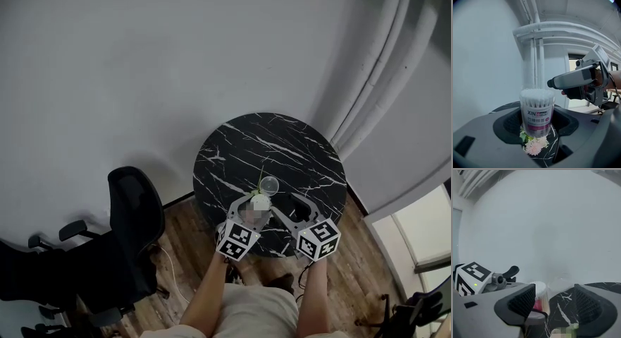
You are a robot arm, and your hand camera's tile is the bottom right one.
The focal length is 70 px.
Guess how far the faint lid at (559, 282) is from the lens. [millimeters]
709 millimeters
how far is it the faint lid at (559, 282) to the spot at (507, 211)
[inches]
44.8 inches
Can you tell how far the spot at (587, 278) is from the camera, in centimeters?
58.8 centimeters
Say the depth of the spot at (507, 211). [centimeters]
93.1 centimeters
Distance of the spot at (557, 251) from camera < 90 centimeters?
yes
